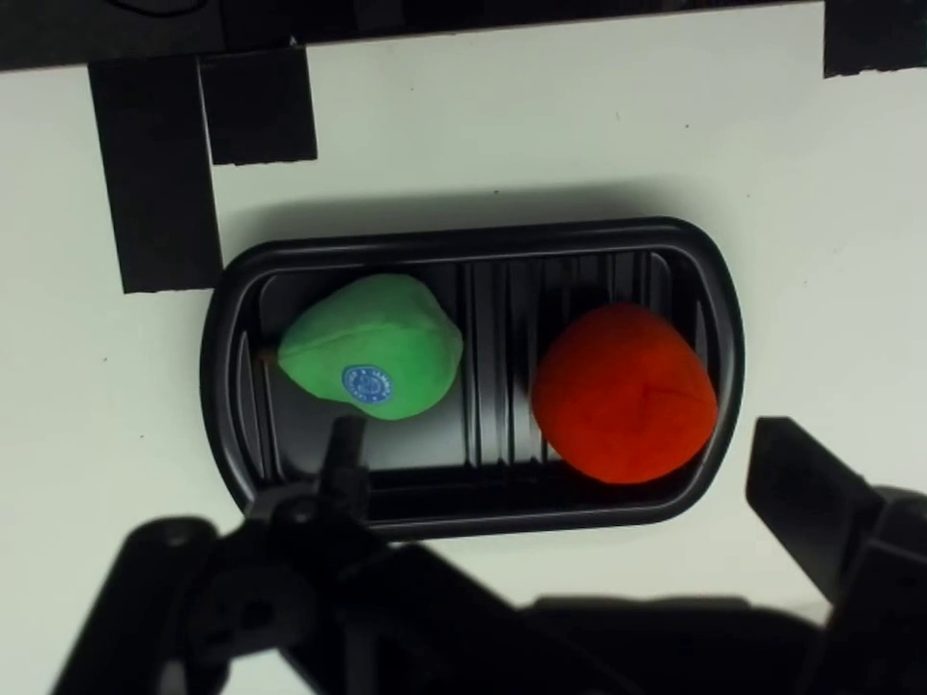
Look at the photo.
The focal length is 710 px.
Looking at the picture, what's the actual width of the red fruit near (624, 391)? In centimeters, please. Just the number.
7.6
closer to camera: the red fruit near (624, 391) or the black tray?
red fruit
I need the actual distance from the red fruit near (624, 391) to the green fruit near (378, 347), not the on-screen one. In centimeters, please. Just the number.
10.6
